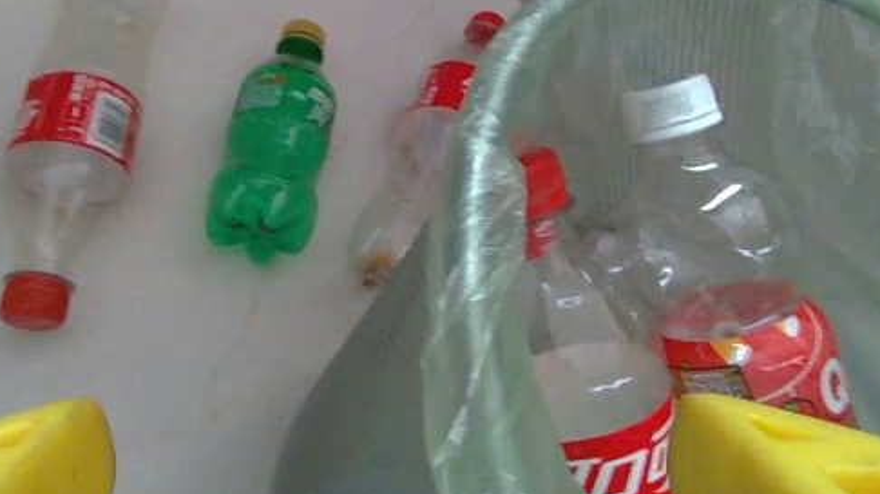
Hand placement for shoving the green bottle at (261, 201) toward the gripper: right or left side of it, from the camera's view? Left.
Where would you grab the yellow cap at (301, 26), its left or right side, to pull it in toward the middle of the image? Right.
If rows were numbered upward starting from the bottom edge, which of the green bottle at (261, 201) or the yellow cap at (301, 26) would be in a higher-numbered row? The yellow cap.
